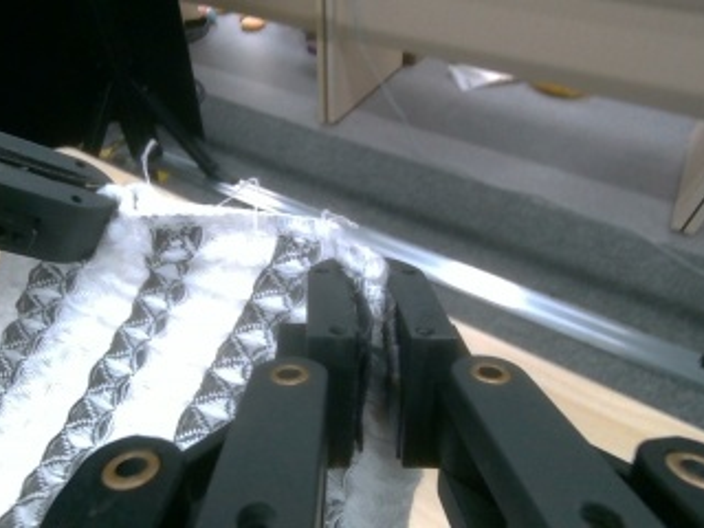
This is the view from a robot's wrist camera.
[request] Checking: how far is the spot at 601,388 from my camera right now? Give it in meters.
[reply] Depth: 0.38 metres.
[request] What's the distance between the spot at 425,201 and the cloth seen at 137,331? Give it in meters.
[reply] Around 1.42 metres.
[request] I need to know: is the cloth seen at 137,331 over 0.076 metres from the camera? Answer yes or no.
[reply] yes
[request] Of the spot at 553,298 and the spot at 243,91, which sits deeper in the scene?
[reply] The spot at 243,91 is the more distant one.
